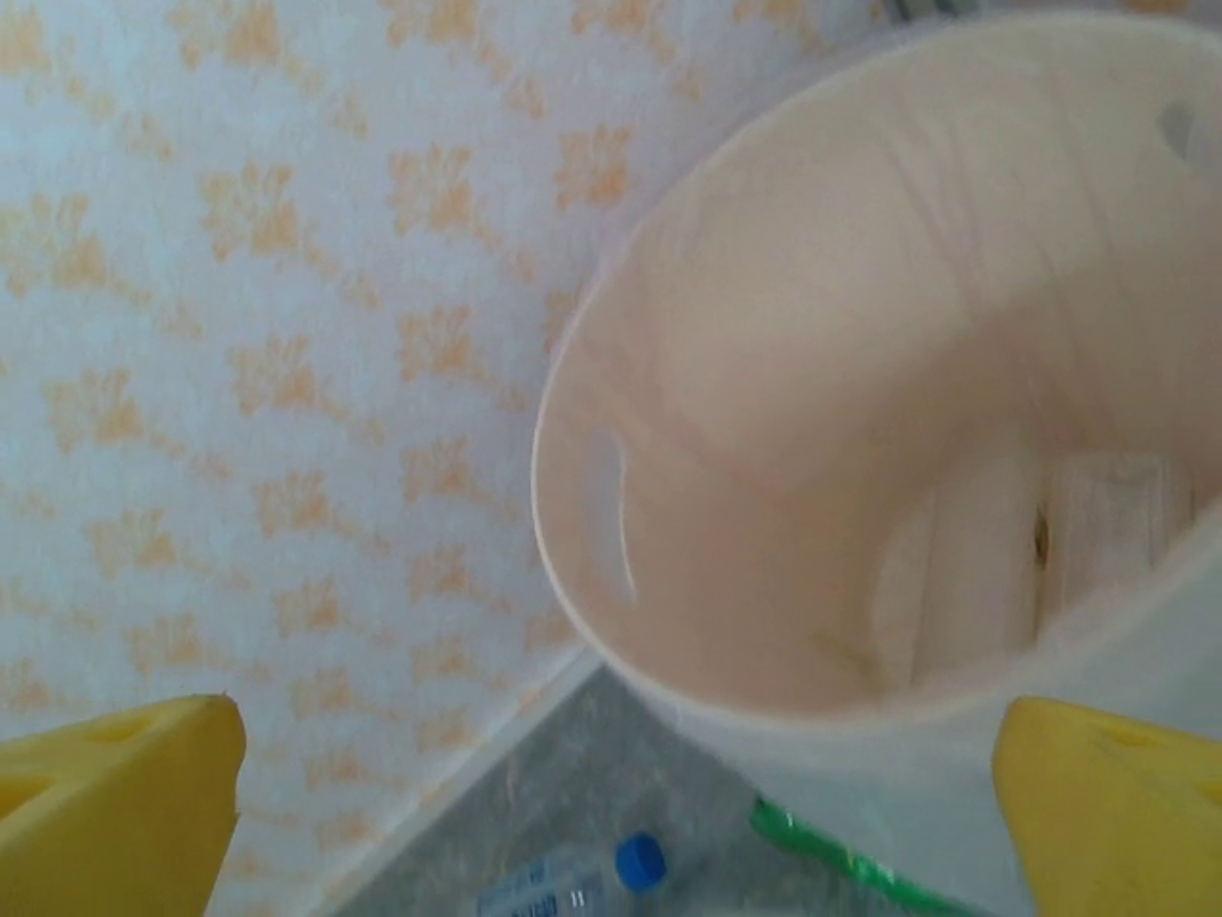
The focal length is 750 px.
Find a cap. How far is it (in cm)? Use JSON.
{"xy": [638, 854], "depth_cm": 48.5}
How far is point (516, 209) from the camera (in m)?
0.434
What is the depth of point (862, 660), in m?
0.470
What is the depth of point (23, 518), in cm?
42.6
